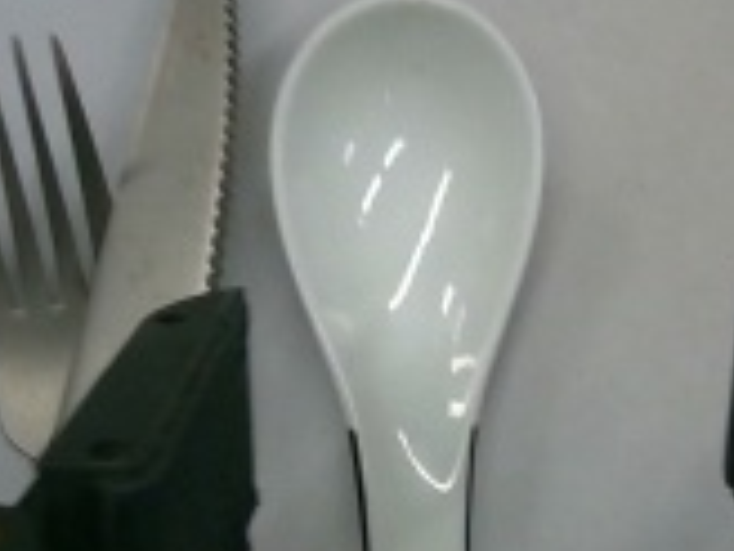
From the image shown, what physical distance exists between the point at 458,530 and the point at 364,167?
0.061m

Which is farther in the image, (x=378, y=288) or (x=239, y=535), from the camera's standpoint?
(x=378, y=288)

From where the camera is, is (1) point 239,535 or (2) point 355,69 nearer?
(1) point 239,535

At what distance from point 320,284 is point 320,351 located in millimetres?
11

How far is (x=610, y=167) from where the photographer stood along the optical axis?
16.9 centimetres

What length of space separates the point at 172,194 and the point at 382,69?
0.134 ft

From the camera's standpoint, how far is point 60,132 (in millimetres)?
166

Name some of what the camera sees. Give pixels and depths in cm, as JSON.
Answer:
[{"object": "serrated knife", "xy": [181, 109], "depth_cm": 15.4}, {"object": "fork", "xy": [15, 226], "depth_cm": 15.7}, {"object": "white ceramic spoon", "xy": [409, 176], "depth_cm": 16.6}]

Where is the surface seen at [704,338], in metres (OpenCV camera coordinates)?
(0.057, 0.011, 0.161)

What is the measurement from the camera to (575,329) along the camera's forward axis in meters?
0.161

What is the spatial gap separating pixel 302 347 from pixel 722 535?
7.4 cm

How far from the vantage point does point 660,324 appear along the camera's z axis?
0.530 feet

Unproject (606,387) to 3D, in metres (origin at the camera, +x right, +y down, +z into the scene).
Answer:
(0.040, 0.018, 0.158)

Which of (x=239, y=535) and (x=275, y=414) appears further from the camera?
(x=275, y=414)

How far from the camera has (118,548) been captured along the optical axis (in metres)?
0.067

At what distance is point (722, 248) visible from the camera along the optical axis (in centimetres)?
16.6

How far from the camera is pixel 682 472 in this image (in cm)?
15.5

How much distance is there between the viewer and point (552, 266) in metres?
0.163
